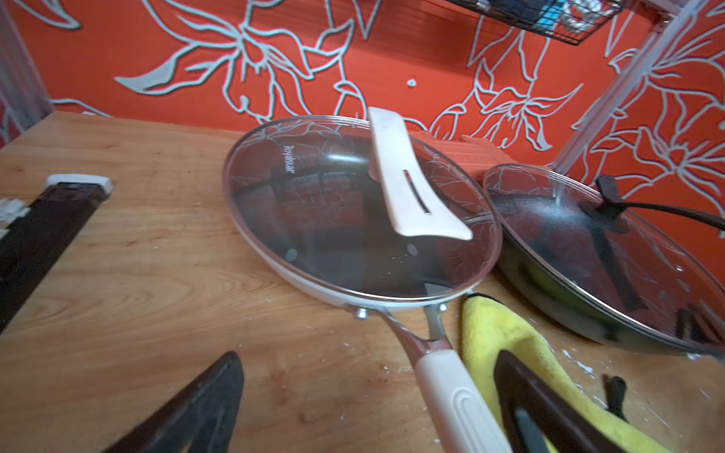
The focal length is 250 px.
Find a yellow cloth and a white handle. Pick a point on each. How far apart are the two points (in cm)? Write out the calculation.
Yellow cloth: pixel (494, 329), depth ≈ 27.5 cm
White handle: pixel (466, 427), depth ≈ 12.8 cm
Offset across the image ≈ 8.9 cm
Depth offset = 27.5 - 12.8 = 14.7 cm
Distance = sqrt(offset across the image^2 + depth offset^2) = sqrt(8.9^2 + 14.7^2) = 17.2 cm
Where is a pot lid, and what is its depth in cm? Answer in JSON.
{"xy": [635, 252], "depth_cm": 32.4}
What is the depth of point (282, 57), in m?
0.45
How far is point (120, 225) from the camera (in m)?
0.28
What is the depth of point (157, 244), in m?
0.27
